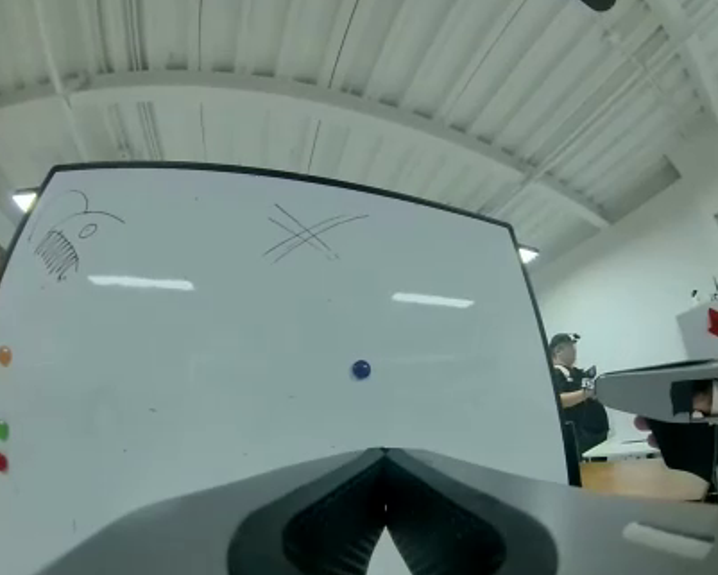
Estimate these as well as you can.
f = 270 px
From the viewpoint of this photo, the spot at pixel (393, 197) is 61.9 centimeters away.
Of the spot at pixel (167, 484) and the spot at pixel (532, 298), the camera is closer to the spot at pixel (167, 484).
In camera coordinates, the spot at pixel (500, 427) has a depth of 43.4 centimeters.
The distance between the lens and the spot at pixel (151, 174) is 46.0 centimeters.
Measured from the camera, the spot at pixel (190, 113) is 131.7 centimeters away.
